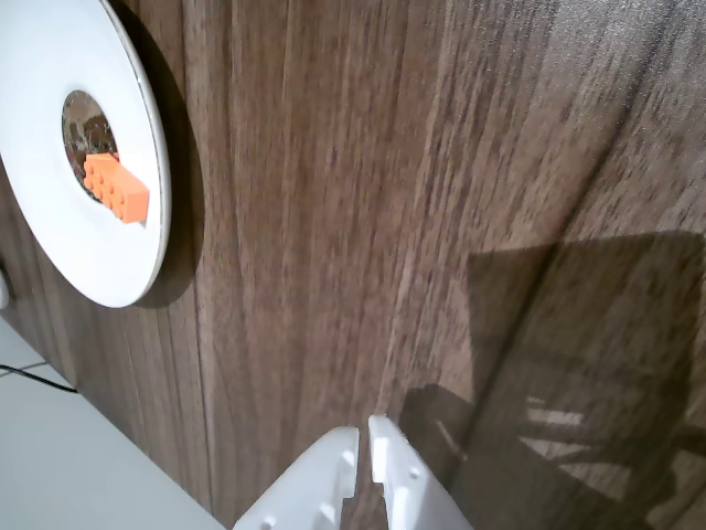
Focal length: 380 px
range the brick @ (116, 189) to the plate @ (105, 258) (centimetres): 6.2
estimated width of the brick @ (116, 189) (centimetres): 2.0
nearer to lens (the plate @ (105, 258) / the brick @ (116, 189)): brick
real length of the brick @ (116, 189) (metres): 0.041
